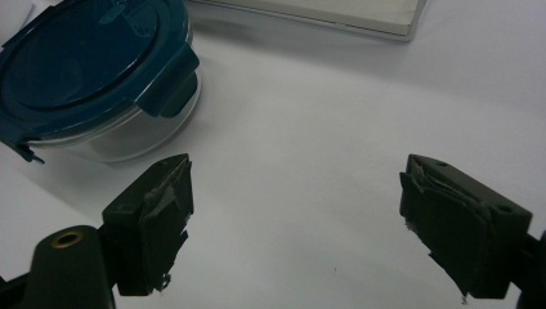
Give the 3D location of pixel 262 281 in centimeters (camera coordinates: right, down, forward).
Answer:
(-0.6, 7.4, 16.3)

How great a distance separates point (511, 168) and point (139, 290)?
7.96 inches

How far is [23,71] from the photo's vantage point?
0.187 metres

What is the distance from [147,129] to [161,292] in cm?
12.5

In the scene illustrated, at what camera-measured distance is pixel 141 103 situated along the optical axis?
0.510 ft

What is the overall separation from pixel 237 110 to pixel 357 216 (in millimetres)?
122

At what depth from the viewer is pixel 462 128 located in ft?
0.600

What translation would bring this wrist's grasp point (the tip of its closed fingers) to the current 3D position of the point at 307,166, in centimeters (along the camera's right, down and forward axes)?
(1.5, 0.2, 7.9)

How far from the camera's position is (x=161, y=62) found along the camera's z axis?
163mm

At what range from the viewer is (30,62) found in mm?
190

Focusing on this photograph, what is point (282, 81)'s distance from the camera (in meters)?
0.231

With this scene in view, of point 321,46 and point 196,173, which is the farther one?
point 321,46

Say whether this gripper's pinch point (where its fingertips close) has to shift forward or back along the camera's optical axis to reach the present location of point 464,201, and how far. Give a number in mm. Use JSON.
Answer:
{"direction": "back", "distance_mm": 43}

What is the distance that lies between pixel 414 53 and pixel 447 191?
0.182m

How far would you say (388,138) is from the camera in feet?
0.624

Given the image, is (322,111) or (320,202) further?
(322,111)

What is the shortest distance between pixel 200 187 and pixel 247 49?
0.136m

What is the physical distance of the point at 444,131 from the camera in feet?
0.604

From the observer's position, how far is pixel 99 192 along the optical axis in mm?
212

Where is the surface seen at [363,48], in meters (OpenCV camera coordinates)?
(0.076, -0.088, 0.231)

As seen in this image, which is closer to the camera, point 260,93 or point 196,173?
point 196,173

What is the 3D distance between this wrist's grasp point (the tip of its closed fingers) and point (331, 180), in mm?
78

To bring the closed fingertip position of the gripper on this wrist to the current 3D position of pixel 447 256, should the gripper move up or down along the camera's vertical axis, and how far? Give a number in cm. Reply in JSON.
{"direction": "down", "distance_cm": 2.2}

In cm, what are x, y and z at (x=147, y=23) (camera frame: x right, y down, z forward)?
(-8.2, -8.5, 18.2)

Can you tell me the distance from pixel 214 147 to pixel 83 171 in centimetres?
11.1
